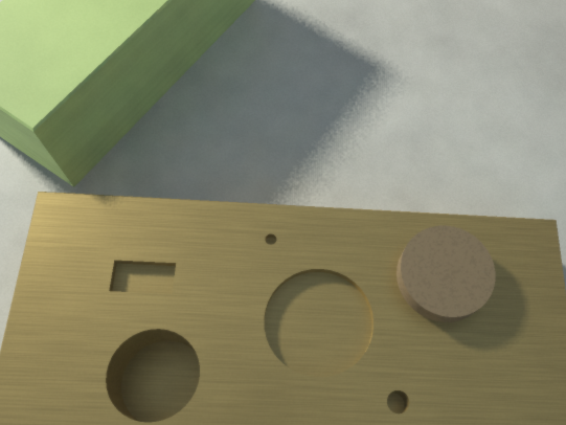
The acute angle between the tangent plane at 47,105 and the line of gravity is 89°.
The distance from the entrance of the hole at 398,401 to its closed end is 0.9 centimeters.
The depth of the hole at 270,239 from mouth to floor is 0.3 centimeters.
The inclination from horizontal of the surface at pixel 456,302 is 0°.
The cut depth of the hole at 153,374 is 2.1 centimeters.
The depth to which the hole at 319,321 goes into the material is 0.4 centimeters.
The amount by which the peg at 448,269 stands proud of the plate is 0.8 centimeters.
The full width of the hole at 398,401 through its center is 0.8 centimeters.
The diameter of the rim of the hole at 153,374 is 3.2 centimeters.
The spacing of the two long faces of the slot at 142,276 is 1.2 centimeters.
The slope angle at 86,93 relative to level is 90°.
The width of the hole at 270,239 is 0.4 centimeters.
